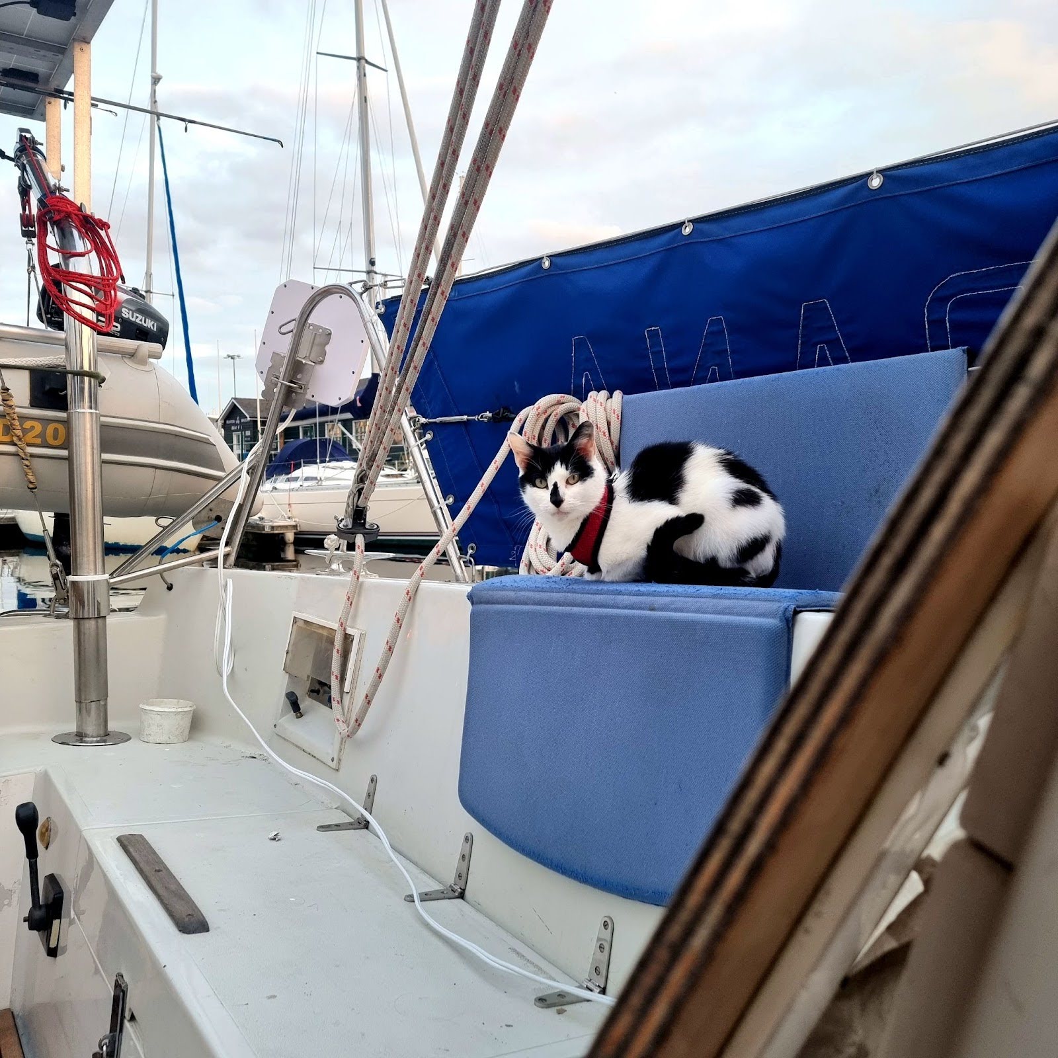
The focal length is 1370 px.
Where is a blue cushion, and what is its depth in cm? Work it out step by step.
Position in the image: (618, 717)
Opposite edges: (481, 821), (828, 592)
Span in the image = √((828 - 481)² + (821 - 592)²) = 416 px
Real span ≈ 51.1 cm
Distance from the camera = focal length · real span / span in the image = 1370 · 51.1 / 416 = 168.3 cm
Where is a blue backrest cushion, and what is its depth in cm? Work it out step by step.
Position in the image: (814, 444)
Opposite edges: (621, 444), (926, 444)
Span in the image = 926 - 621 = 305 px
Real span ≈ 45.3 cm
Distance from the camera = focal length · real span / span in the image = 1370 · 45.3 / 305 = 203.5 cm
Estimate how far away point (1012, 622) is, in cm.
103.9
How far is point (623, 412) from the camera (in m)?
2.43
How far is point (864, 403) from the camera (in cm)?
198.2
